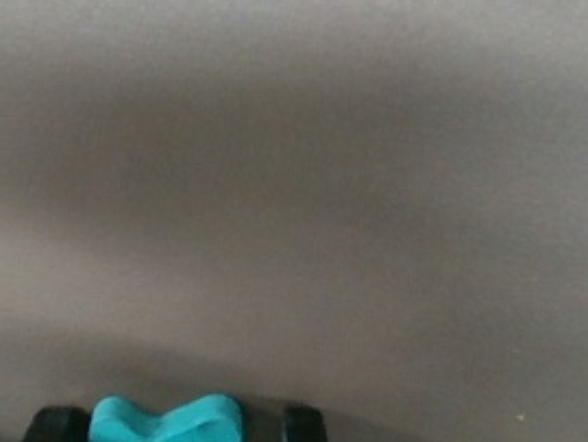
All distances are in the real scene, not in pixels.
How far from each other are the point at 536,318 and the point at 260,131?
0.061 meters

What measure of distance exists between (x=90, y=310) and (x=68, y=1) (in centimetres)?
5.5

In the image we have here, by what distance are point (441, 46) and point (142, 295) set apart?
0.068 metres

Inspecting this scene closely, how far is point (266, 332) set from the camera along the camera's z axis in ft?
0.509

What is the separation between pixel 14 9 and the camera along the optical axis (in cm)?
13.5

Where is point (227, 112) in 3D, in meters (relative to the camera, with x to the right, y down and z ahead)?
(-0.011, -0.019, 0.143)

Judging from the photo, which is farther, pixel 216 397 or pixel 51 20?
pixel 216 397

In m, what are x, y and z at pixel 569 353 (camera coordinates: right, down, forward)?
(0.050, 0.024, 0.161)

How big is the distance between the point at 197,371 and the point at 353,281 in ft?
0.108

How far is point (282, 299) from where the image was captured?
0.503ft

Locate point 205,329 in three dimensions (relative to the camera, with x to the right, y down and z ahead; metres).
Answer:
(-0.016, 0.019, 0.154)

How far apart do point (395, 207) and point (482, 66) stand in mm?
28

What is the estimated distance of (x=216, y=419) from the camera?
152mm

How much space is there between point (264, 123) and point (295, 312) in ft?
0.115

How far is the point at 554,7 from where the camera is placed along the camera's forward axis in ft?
0.463

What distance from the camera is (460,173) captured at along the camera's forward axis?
14.9cm

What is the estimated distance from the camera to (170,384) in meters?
0.157

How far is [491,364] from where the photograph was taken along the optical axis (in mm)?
160

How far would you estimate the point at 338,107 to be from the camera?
144 millimetres
